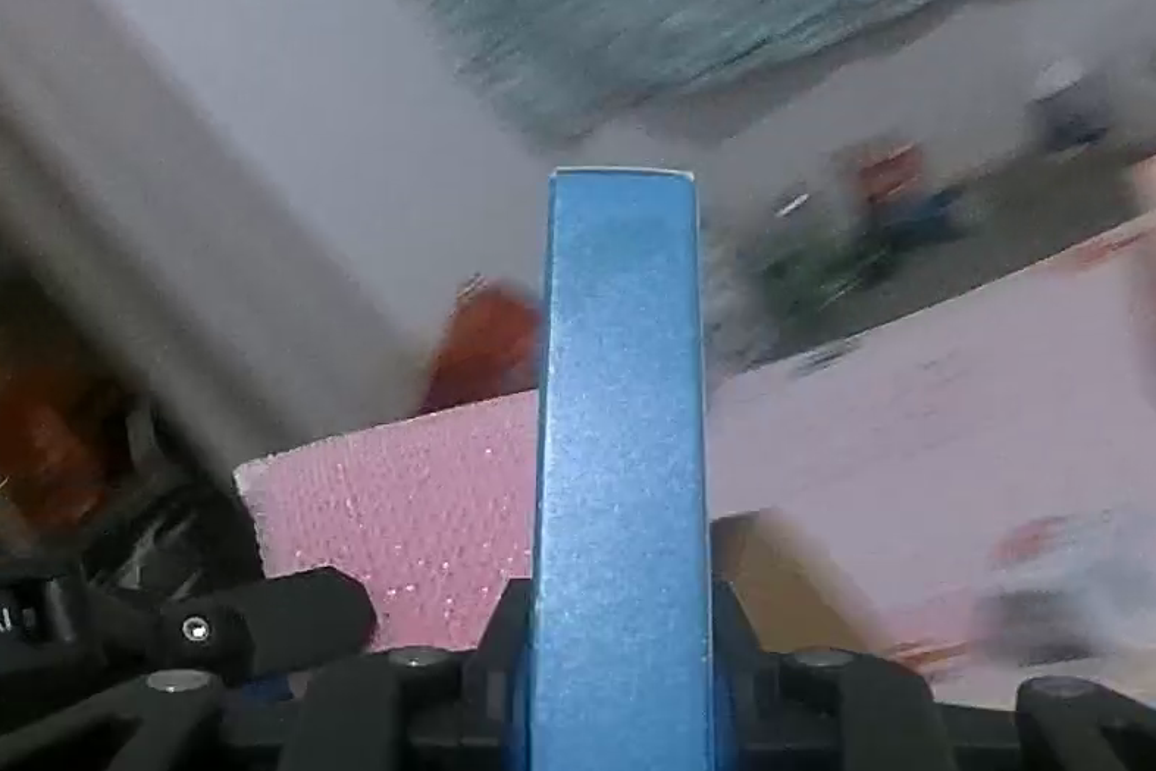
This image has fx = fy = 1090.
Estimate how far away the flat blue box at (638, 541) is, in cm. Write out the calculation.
True size ~ 1.7 cm
Endpoints: (535, 540), (709, 542)
Size in the image = sqrt((709 - 535)**2 + (542 - 540)**2) = 174 px
Distance from the camera = focal length * true size / size in the image = 1090 * 1.7 / 174 = 10.6 cm
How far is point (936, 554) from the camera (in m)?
0.51
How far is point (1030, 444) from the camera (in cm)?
52.4
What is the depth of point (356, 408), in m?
1.70
